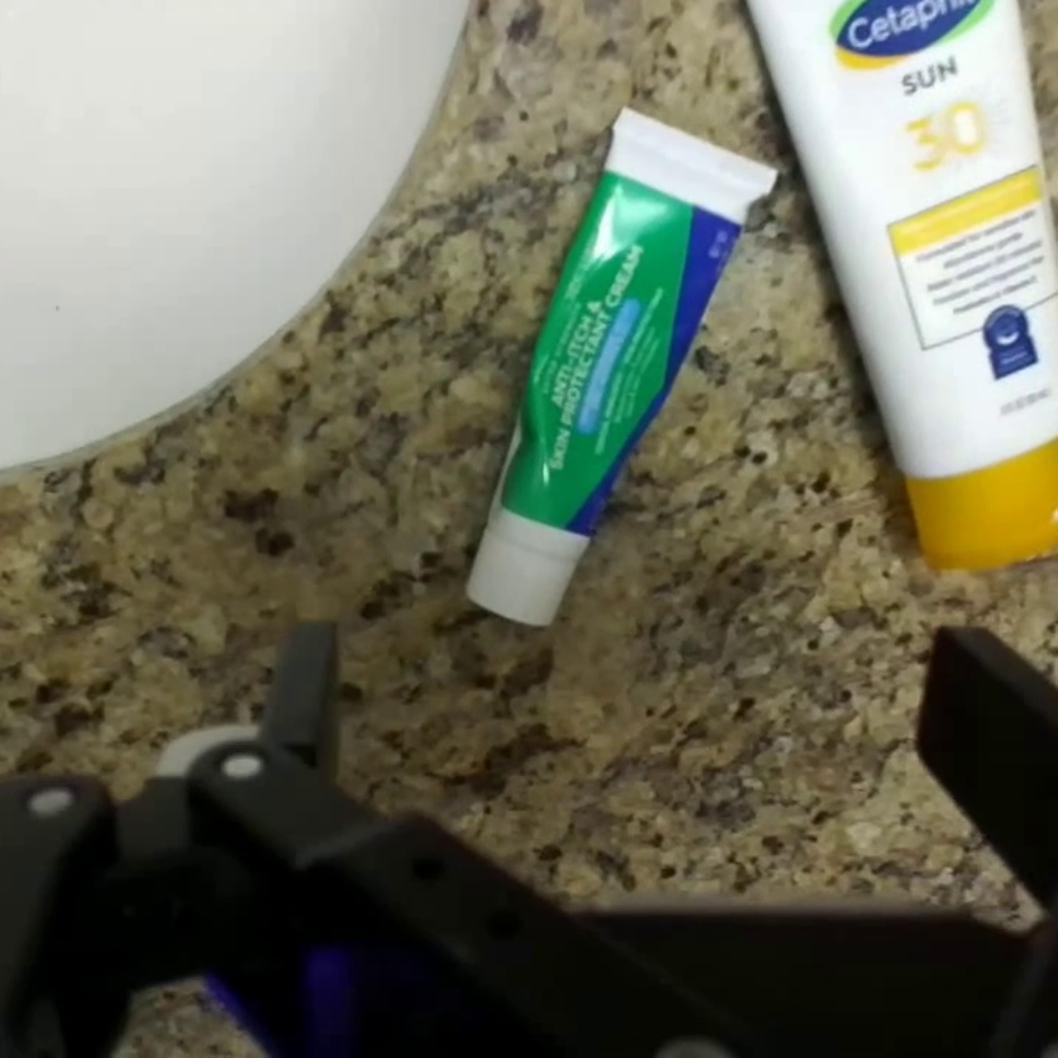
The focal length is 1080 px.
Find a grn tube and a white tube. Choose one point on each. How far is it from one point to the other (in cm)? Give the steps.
Grn tube: at (681, 188), depth ≈ 23.4 cm
White tube: at (902, 71), depth ≈ 22.6 cm
Offset across the image ≈ 5.0 cm
Depth offset = 23.4 - 22.6 = 0.8 cm
Distance = √(offset across the image² + depth offset²) = √(5.0² + 0.8²) = 5.1 cm
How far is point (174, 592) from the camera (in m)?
0.27
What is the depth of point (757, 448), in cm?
27.1
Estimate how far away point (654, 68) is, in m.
0.23
